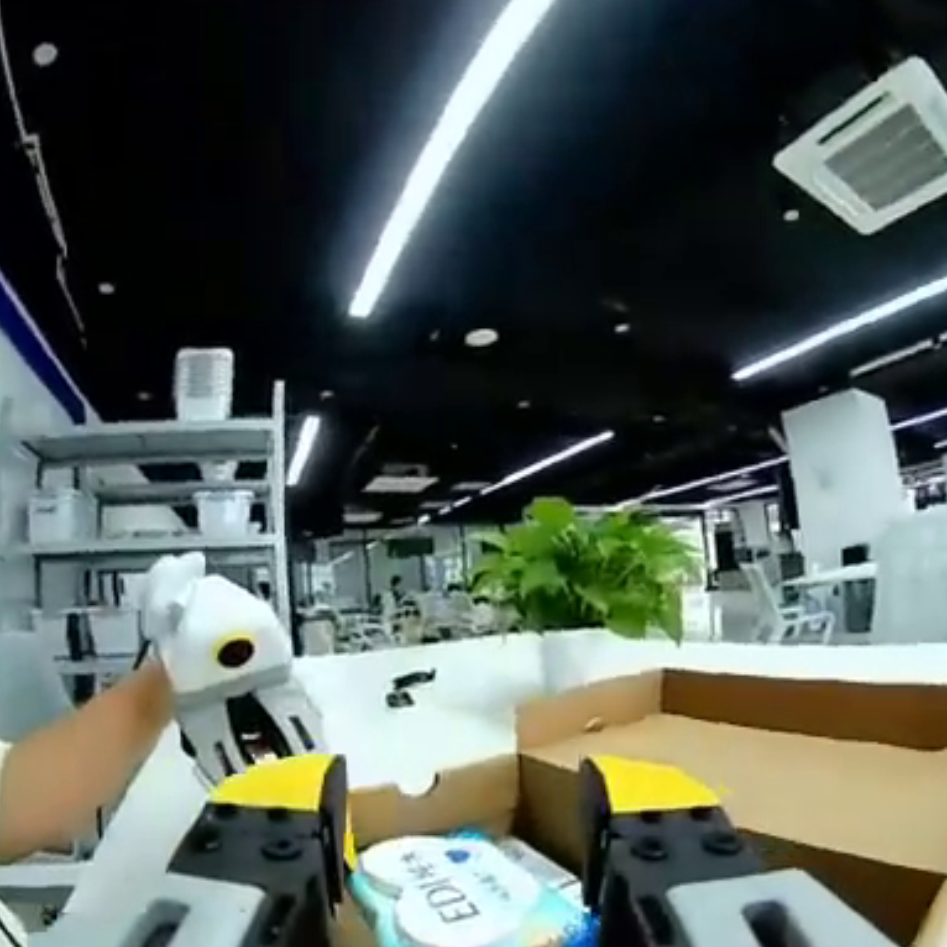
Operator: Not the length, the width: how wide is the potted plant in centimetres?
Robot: 16.7
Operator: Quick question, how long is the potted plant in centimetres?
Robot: 34.8
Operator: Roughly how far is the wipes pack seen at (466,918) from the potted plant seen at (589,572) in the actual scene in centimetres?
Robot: 59.6
